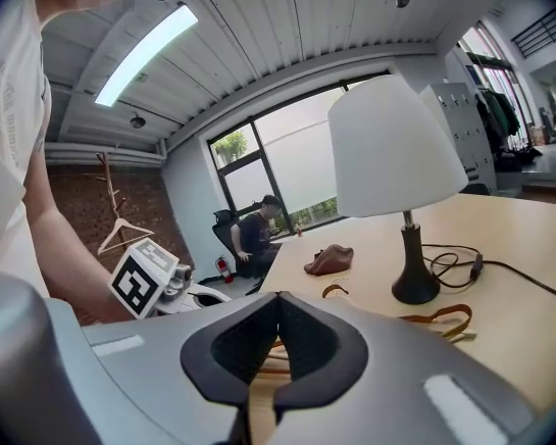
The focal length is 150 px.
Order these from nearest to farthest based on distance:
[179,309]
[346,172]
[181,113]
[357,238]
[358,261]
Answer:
[179,309], [346,172], [358,261], [357,238], [181,113]

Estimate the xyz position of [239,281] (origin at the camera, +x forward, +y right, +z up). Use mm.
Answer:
(2472, -651, -992)

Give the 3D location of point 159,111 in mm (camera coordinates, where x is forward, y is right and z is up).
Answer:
(1610, -1758, 1612)

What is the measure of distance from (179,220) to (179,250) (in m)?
0.587

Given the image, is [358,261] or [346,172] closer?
[346,172]

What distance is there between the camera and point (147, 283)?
13.7 cm

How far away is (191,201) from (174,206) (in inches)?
18.42

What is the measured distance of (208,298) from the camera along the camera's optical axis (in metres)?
0.224

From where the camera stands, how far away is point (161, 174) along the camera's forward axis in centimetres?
262.9

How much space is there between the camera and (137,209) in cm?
199.4

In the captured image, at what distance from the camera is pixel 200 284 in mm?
2768

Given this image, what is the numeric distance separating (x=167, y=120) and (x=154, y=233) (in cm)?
189.7

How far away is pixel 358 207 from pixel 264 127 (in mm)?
2718

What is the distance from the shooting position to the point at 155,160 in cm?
220.9

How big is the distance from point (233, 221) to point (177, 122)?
7.024 ft

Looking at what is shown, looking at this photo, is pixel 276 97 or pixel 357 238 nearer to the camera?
pixel 357 238

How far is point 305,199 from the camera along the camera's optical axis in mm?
2477

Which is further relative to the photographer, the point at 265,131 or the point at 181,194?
the point at 181,194

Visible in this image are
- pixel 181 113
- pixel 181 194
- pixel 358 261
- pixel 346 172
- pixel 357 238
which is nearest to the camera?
pixel 346 172

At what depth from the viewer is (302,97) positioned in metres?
2.108

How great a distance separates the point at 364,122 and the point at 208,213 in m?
2.761

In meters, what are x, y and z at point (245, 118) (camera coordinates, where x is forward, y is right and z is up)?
(2.353, -0.581, 1.822)

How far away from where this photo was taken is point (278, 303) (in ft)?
0.339
